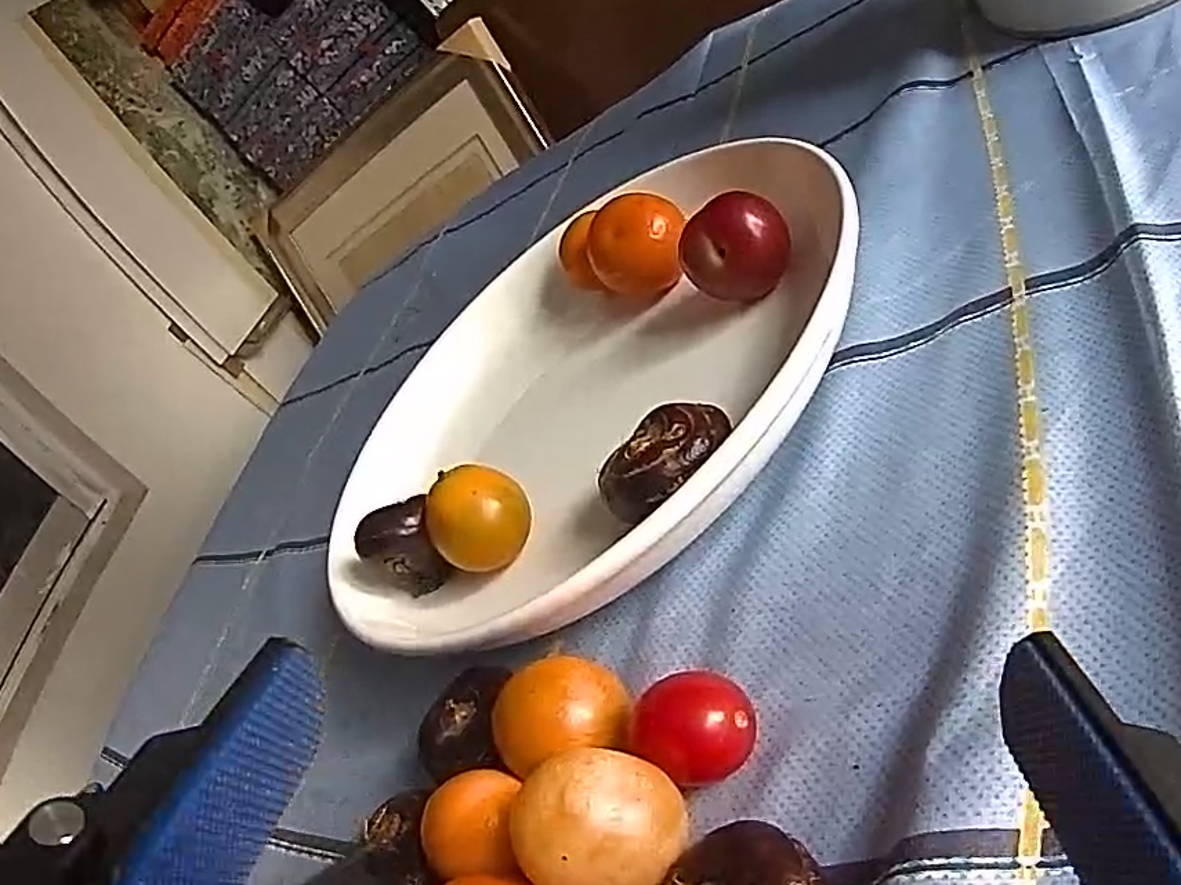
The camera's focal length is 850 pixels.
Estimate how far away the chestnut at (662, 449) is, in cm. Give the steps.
Real size ≈ 4.4 cm
Endpoints: (606, 506), (707, 405)
Apparent size = sqrt((707 - 606)^2 + (506 - 405)^2) = 143 px
Depth = focal length * real size / apparent size = 850 * 4.4 / 143 = 26.2 cm
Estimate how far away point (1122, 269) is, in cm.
21.8
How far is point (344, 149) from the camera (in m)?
1.345
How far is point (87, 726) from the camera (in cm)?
104.7
